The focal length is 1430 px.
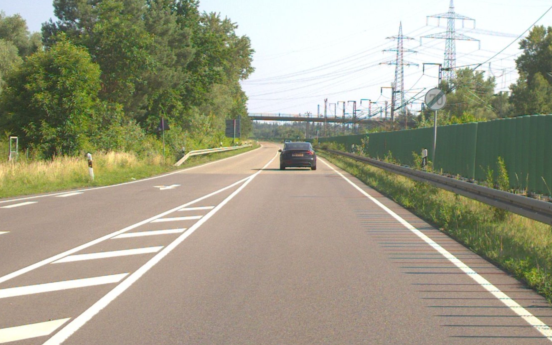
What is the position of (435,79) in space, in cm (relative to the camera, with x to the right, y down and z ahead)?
(427, -247, 3822)

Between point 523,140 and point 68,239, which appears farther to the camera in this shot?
point 523,140

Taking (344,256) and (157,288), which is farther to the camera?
(344,256)

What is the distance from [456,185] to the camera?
32253 mm

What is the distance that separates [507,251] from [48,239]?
682 centimetres

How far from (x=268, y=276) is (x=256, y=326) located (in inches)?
167

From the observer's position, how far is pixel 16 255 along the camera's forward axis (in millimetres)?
18267

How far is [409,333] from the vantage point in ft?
36.4

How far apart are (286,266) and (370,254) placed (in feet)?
7.08

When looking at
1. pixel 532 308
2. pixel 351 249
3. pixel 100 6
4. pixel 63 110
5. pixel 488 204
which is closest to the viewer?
pixel 532 308

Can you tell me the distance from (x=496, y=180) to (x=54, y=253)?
11727 millimetres

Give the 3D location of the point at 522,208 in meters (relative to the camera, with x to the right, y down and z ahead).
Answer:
(3.83, 0.56, 22.17)

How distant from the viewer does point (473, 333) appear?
440 inches

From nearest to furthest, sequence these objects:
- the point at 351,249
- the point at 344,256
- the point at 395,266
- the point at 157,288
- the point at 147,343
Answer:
the point at 147,343
the point at 157,288
the point at 395,266
the point at 344,256
the point at 351,249

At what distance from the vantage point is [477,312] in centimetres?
1267

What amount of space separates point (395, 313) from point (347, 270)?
149 inches

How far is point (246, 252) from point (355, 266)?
7.65 ft

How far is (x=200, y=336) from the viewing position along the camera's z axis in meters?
11.0

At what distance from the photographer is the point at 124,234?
73.2ft

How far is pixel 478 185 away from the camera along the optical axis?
93.7 feet

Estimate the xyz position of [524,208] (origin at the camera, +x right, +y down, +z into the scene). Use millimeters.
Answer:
(3843, 553, 22076)

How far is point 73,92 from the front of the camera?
5957cm

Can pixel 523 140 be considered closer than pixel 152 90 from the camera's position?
Yes
